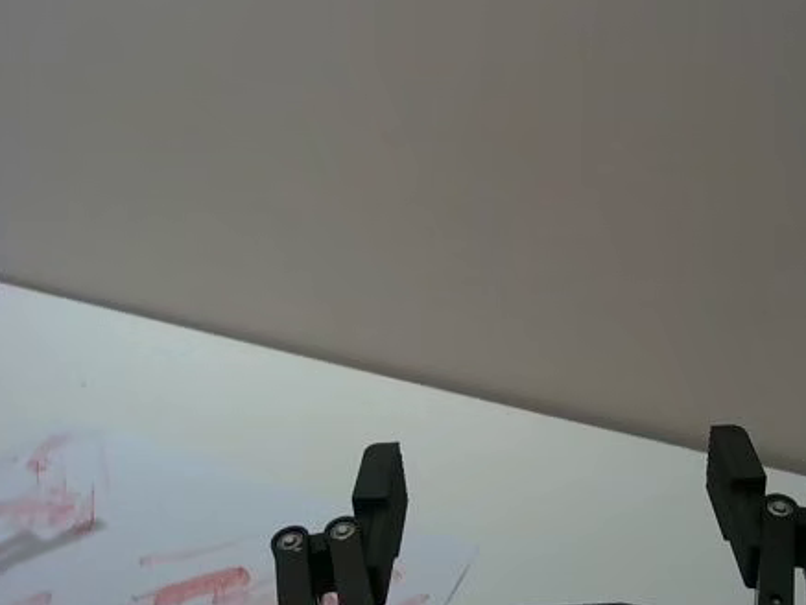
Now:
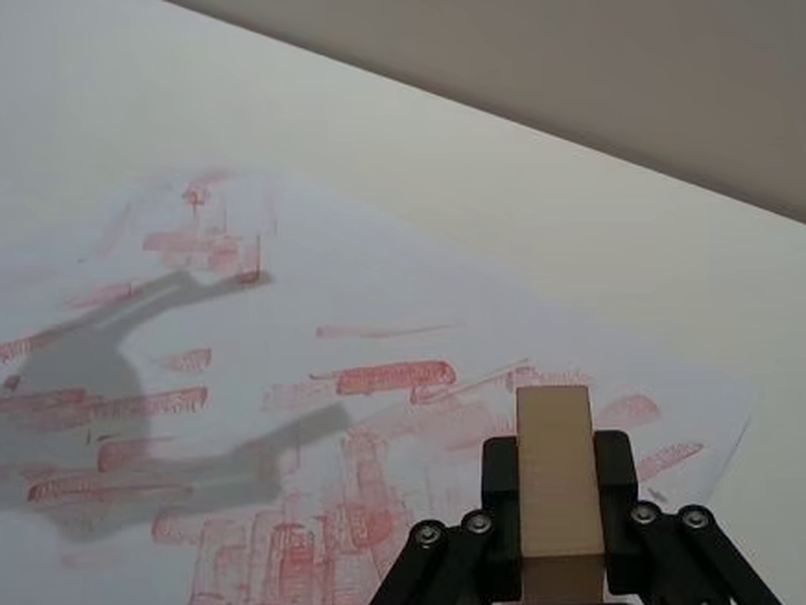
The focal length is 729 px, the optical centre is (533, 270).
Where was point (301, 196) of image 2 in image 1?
[129, 450]
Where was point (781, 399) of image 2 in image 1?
[491, 551]
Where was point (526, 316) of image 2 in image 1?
[306, 520]
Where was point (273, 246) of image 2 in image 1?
[105, 496]
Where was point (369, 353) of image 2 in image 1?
[181, 570]
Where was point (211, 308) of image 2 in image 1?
[51, 558]
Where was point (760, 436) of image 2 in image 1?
[474, 581]
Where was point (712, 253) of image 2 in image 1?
[454, 446]
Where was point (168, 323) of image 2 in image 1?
[14, 576]
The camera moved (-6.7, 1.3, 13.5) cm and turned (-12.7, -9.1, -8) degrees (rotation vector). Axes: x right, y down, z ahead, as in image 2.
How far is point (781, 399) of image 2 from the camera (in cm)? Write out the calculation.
Same point in image 1: (491, 551)
Lens distortion: small
Corrected for the turn = (491, 551) rotated by (12.7, 9.1, 8) degrees = (581, 377)
Shift in x = 581 - 781 = -200 px
Pixels from centre = 581 - 533 = 48 px
Depth = (focal length · move right - pixels from centre · move ahead) / shift = (729 · (-6.7) - 48 · 13.5) / (-200) = (-4884.3 - 648) / (-200) = -5532.3 / (-200) = 27.7 cm
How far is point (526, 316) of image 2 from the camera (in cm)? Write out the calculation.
Same point in image 1: (306, 520)
Lens distortion: small
Corrected for the turn = (306, 520) rotated by (12.7, 9.1, 8) degrees = (416, 321)
Shift in x = 416 - 526 = -110 px
Pixels from centre = 416 - 533 = -117 px
Depth = (focal length · move right - pixels from centre · move ahead) / shift = (729 · (-6.7) - (-117) · 13.5) / (-110) = (-4884.3 - (-1579.5)) / (-110) = -3304.8 / (-110) = 30.0 cm
